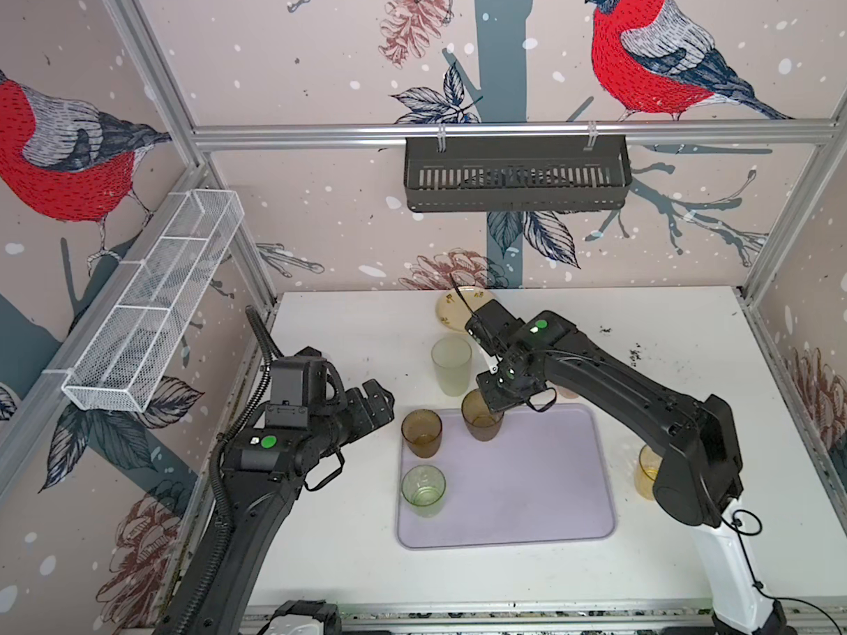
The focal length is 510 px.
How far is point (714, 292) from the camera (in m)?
1.23
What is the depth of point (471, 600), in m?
0.80
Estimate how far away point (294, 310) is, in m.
1.22
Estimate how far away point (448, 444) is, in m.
0.97
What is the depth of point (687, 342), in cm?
113.8
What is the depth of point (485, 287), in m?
1.25
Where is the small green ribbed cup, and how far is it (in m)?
(423, 485), 0.907 m
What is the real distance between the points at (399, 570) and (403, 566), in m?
0.008
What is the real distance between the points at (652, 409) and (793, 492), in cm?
55.5
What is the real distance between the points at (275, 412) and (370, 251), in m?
0.66
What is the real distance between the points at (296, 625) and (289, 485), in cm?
22.4
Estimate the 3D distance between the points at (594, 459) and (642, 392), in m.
0.42
